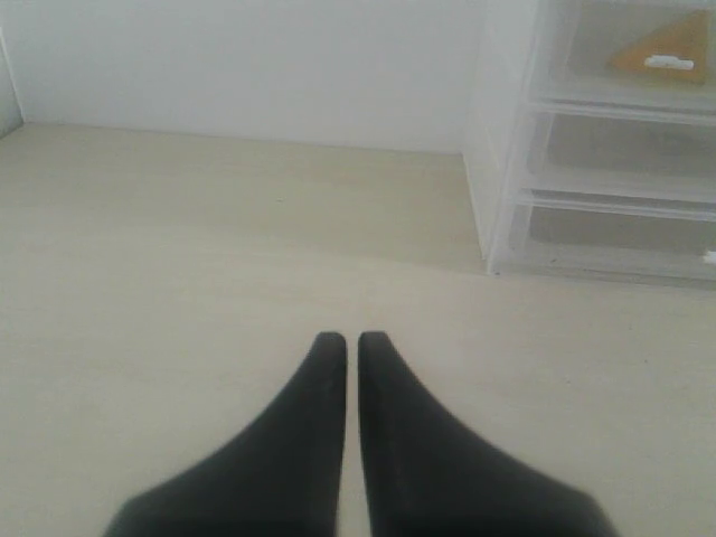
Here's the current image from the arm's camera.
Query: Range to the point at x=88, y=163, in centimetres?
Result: Approximately 59.0 cm
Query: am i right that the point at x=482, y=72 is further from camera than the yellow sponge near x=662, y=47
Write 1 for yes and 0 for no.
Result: 1
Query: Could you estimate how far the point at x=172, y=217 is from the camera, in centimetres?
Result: Approximately 50.9 cm
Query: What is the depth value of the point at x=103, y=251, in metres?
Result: Approximately 0.459 m
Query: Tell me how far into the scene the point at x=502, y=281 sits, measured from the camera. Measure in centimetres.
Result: Approximately 46.0 cm
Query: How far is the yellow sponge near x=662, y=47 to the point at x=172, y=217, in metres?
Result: Approximately 0.420 m
